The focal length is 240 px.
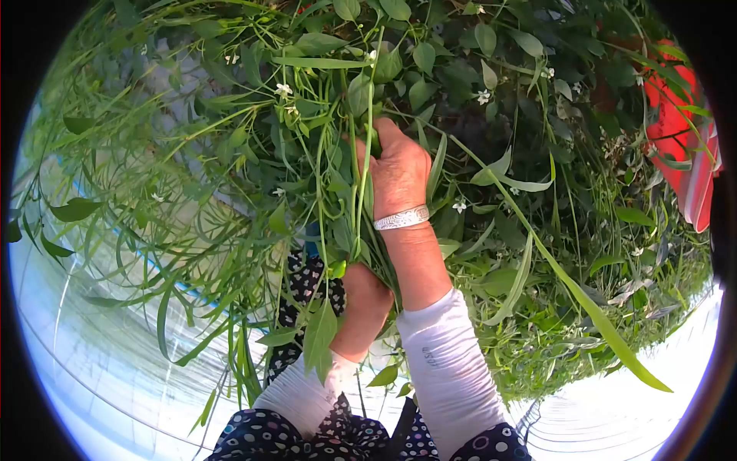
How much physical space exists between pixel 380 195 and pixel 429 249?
66 mm

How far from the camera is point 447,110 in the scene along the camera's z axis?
40.1 cm

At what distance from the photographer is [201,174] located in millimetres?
472

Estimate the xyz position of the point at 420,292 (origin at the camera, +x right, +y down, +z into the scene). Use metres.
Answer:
(0.046, 0.055, 0.208)

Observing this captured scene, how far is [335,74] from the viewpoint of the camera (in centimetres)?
22.0

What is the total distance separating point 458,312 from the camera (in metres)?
0.207

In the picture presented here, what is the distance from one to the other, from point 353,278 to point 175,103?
54.8 centimetres

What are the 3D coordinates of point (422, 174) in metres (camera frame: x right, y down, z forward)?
(0.049, -0.054, 0.216)

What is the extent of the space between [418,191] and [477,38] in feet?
0.593

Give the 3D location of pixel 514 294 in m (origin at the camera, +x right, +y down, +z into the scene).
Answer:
(0.101, 0.044, 0.140)

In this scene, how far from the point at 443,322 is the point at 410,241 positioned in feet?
0.266

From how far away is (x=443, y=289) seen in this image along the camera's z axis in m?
0.211

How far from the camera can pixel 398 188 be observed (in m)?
0.203

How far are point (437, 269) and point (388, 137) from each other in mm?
131

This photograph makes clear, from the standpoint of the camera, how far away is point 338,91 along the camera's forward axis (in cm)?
22.0

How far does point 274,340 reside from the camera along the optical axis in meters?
0.235

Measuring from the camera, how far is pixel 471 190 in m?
0.389
